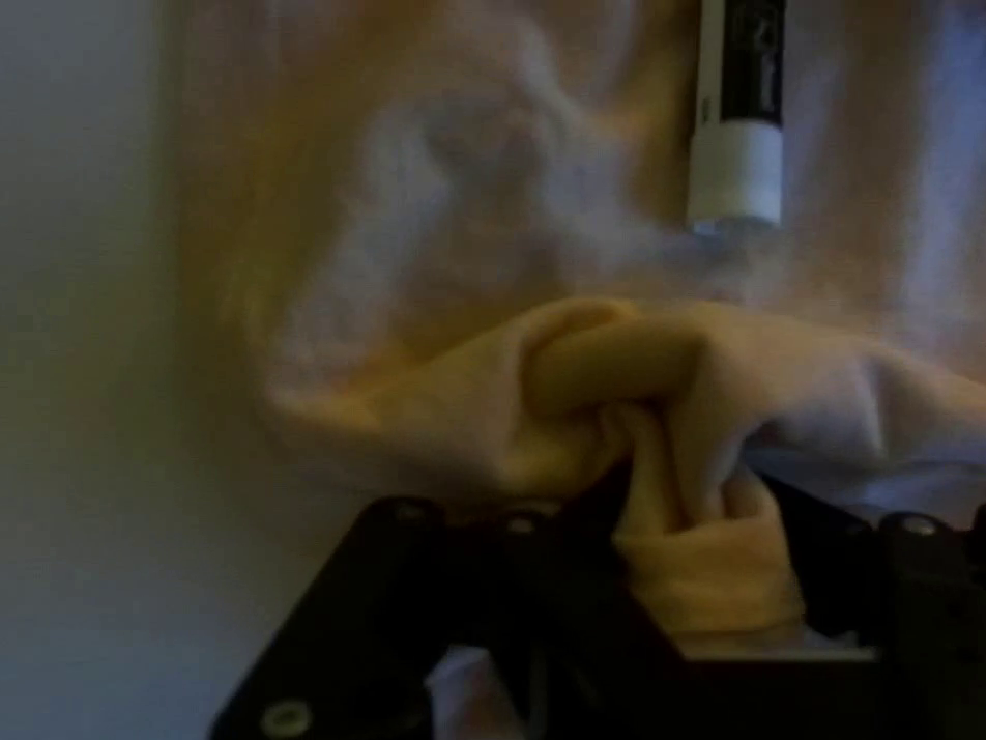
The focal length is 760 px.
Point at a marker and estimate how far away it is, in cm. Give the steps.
Location: (740, 157)
Opposite edges: (695, 115), (780, 119)
Size in the image = √((780 - 695)² + (119 - 115)²) = 85 px
True size ≈ 1.7 cm
Distance = focal length × true size / size in the image = 760 × 1.7 / 85 = 15.2 cm
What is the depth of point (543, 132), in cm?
15.1
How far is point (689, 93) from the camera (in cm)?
16.2
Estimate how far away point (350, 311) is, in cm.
14.9
